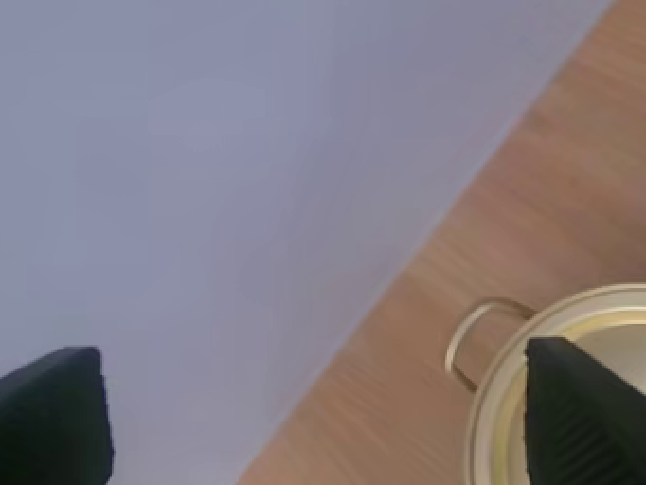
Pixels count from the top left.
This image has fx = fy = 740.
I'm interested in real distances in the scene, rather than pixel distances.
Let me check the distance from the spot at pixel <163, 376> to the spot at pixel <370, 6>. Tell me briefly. Roughly 22.0 centimetres in a straight line.
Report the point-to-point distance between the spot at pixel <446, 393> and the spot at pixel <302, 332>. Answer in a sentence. They're about 9.8 centimetres apart.
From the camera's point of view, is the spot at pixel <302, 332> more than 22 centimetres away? Yes
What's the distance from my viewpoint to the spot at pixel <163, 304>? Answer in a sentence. The spot at pixel <163, 304> sits about 37.3 centimetres away.
